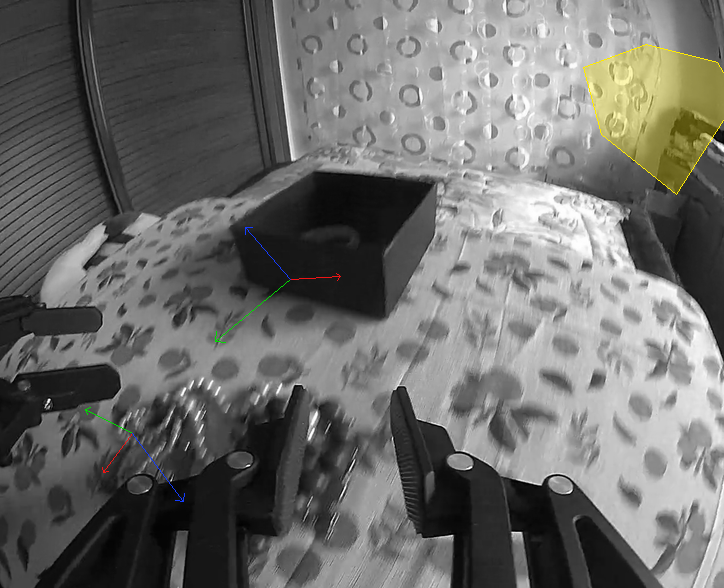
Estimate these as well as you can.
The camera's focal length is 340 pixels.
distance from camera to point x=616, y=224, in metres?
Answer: 0.934m.
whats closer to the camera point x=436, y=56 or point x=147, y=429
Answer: Point x=147, y=429.
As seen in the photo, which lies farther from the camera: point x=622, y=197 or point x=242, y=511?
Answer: Point x=622, y=197.
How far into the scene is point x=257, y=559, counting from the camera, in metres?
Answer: 0.111m.
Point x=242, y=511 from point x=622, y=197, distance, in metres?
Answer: 2.325m.
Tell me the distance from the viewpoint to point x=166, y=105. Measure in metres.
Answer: 0.795m.
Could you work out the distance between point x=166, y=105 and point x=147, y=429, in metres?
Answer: 1.039m.
